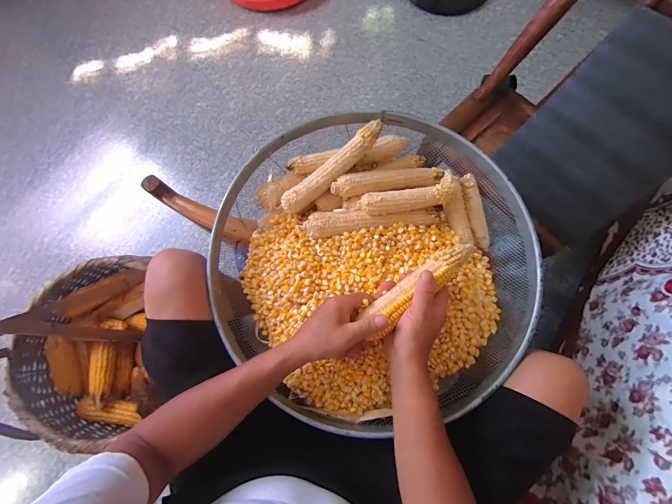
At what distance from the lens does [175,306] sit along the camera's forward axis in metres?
0.437

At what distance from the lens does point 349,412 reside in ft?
1.504

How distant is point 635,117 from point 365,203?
1.656 ft

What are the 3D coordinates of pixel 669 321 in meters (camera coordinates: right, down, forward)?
(0.514, 0.107, 0.483)

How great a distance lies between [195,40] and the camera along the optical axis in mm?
1182

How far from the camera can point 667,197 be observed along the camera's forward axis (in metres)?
0.621

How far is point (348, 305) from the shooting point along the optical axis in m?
0.423

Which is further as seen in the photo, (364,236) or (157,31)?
(157,31)

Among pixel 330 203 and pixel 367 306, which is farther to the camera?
pixel 330 203

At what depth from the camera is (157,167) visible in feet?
3.385

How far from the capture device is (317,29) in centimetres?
118.3

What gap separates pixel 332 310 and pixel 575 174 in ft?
1.835

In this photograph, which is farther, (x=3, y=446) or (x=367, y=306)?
(x=3, y=446)

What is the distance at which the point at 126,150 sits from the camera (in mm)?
1044

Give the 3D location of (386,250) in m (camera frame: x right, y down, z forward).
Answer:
(0.084, -0.003, 0.518)

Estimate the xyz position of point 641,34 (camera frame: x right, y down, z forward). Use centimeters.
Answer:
(50.1, -35.7, 51.3)

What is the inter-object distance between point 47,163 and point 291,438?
118.3cm

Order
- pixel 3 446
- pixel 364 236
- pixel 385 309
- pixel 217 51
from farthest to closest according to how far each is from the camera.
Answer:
1. pixel 217 51
2. pixel 3 446
3. pixel 364 236
4. pixel 385 309

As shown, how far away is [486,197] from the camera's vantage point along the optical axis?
21.94 inches

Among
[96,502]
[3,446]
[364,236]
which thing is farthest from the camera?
[3,446]

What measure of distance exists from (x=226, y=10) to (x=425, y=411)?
1.495 metres

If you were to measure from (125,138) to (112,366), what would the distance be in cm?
76.0

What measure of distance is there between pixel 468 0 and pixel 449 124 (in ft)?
3.000
